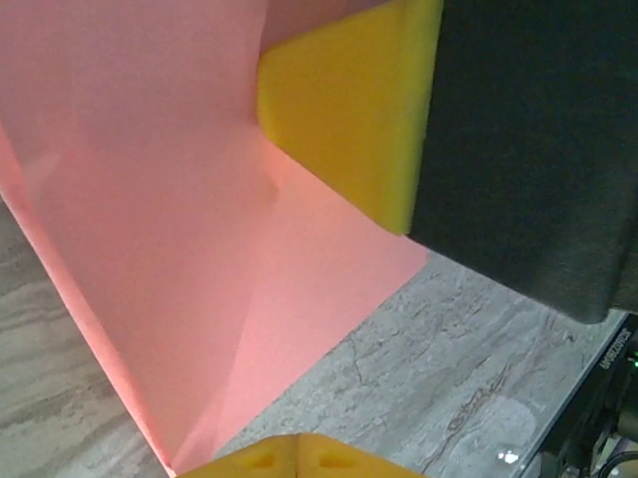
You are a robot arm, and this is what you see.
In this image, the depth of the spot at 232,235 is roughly 10.6 cm.
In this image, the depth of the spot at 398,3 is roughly 7.3 cm.
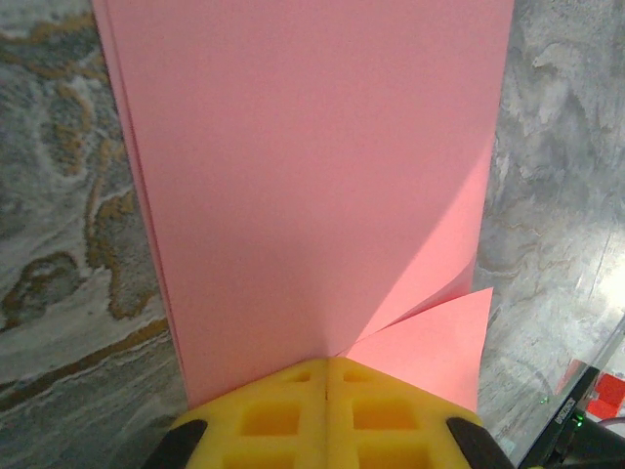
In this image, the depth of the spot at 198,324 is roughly 6.6 cm.
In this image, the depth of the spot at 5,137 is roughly 4.2 cm.
